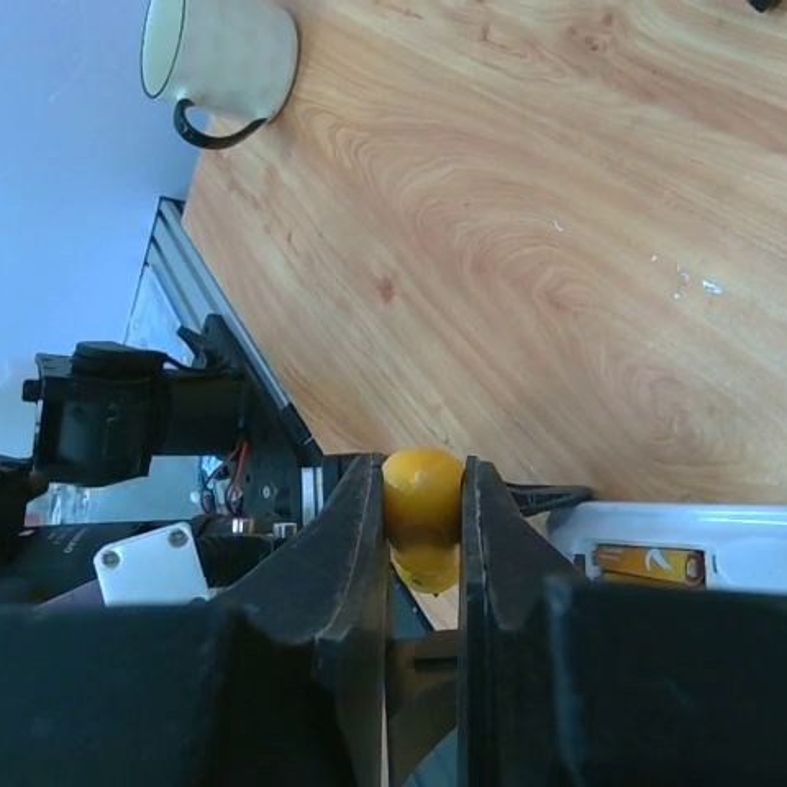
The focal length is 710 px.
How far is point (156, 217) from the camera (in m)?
0.726
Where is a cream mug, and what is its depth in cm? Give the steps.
Pixel: (217, 41)
Opposite edges: (141, 74), (294, 74)
Size in pixels = 294 - 141 = 153 px
Physical size: about 10.8 cm
Depth = focal length * physical size / size in pixels = 710 * 10.8 / 153 = 50.1 cm
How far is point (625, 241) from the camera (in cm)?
27.5
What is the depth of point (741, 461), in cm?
23.5
